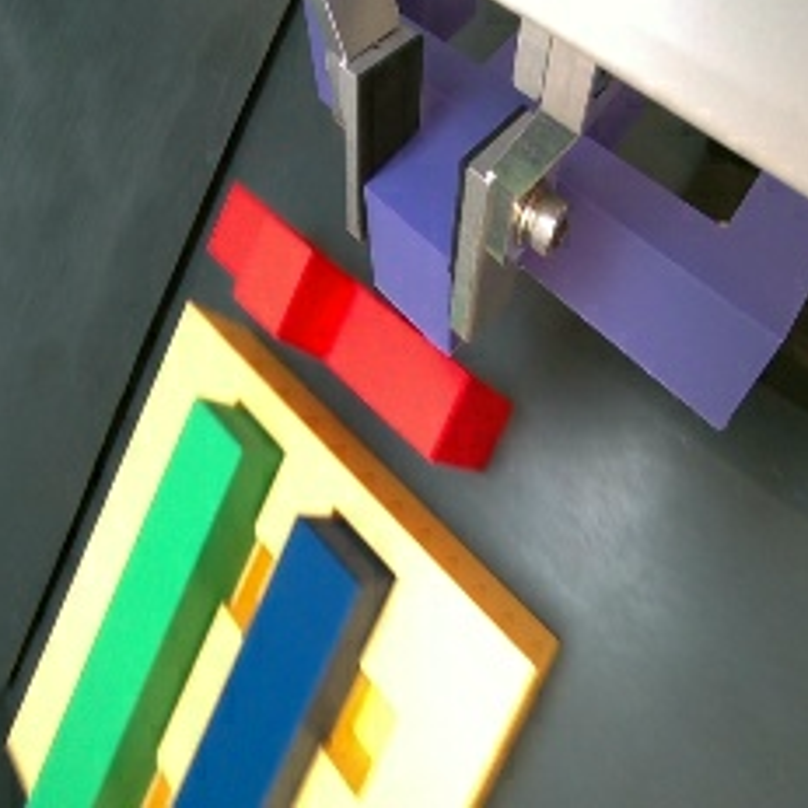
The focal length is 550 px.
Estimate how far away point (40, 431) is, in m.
0.383
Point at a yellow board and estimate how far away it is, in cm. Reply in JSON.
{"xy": [452, 655], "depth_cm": 21.5}
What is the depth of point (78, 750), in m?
0.263
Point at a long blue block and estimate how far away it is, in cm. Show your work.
Position in the image: (299, 662)
Edges: (242, 655), (345, 698)
Size in the image = sqrt((345 - 242)**2 + (698 - 655)**2) = 112 px
Real size ~ 4.6 cm
Depth = focal length * real size / size in the image = 550 * 4.6 / 112 = 22.6 cm
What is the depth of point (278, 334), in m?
0.219
